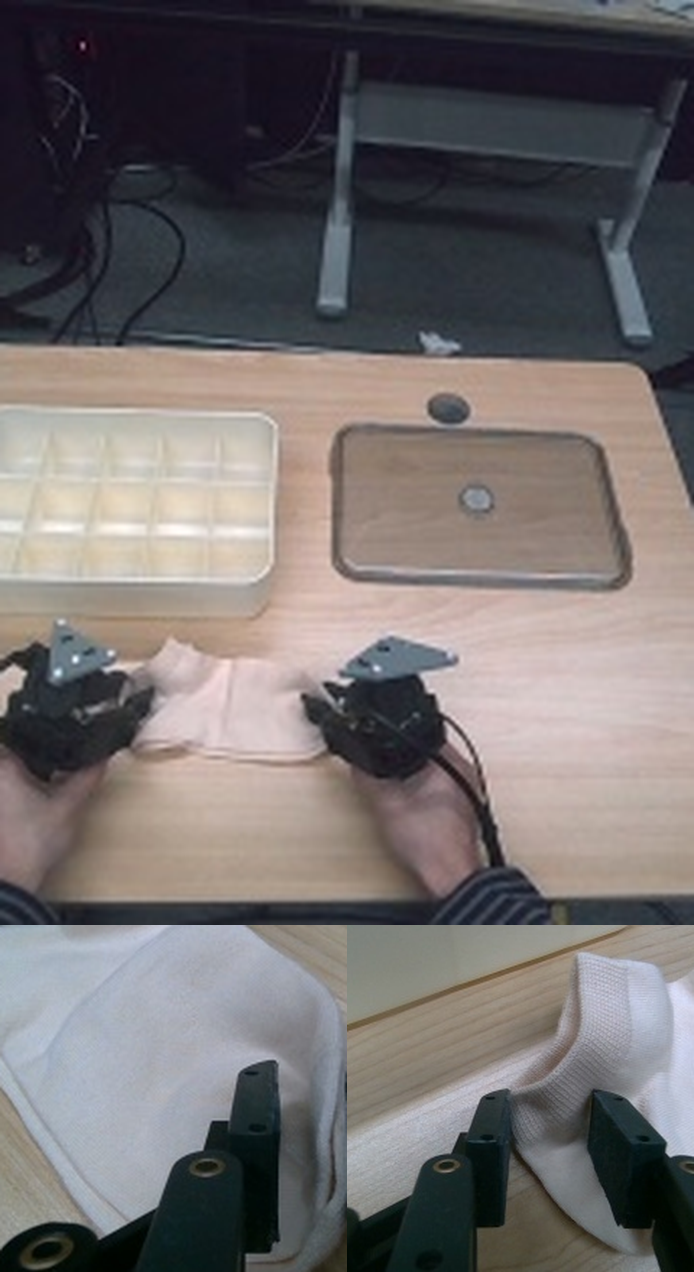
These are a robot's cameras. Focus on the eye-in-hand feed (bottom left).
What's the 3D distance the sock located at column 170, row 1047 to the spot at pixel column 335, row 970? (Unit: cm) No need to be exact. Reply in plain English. The distance is about 6cm.
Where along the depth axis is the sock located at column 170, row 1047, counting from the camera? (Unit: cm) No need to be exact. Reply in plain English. 11cm, roughly.
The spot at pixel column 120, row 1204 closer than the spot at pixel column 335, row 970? yes
